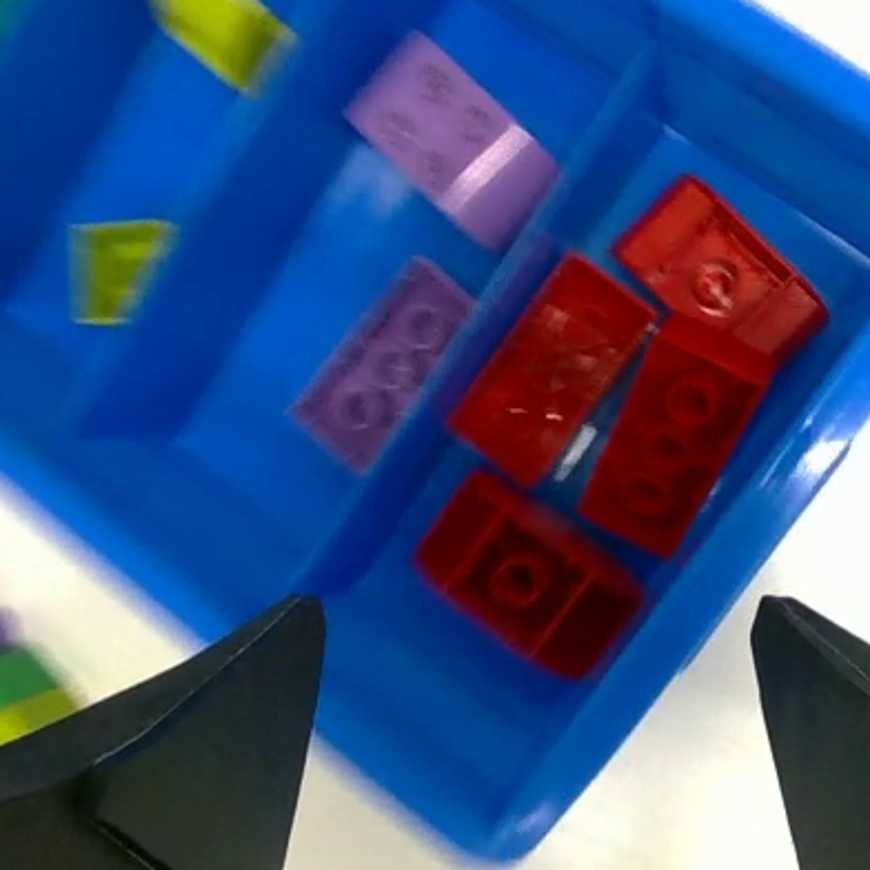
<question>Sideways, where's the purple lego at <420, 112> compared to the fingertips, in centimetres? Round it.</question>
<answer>3 centimetres to the left to line up with the purple lego at <420, 112>.</answer>
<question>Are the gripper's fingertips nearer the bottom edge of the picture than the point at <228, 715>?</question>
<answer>No.</answer>
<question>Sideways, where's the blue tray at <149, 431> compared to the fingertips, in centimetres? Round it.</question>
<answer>13 centimetres to the left to line up with the blue tray at <149, 431>.</answer>
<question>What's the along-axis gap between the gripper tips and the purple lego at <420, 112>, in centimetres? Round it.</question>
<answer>16 centimetres forward.</answer>
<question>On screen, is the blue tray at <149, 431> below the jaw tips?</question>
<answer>No.</answer>
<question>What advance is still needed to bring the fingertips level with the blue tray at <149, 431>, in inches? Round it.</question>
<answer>Approximately 5 inches.</answer>
